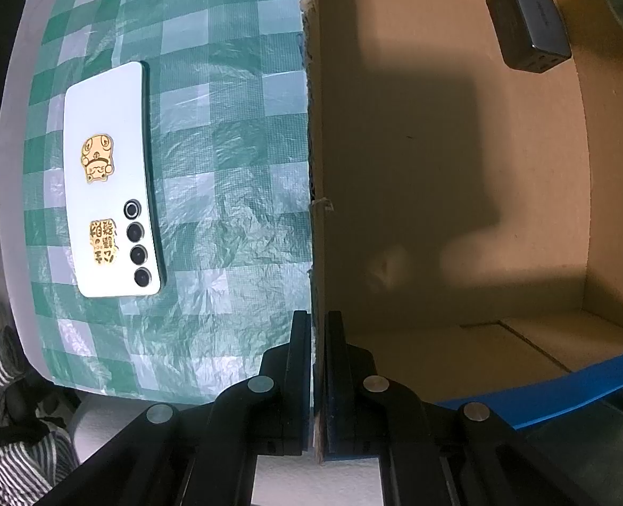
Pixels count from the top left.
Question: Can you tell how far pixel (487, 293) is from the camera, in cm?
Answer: 19.9 centimetres.

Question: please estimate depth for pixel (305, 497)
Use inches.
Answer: 20.5 inches.

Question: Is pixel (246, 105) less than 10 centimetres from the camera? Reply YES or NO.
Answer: NO.

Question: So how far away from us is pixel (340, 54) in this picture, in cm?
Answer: 17.5 centimetres.

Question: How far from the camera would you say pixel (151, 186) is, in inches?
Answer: 7.5 inches.

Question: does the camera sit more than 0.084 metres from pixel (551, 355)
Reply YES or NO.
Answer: YES.

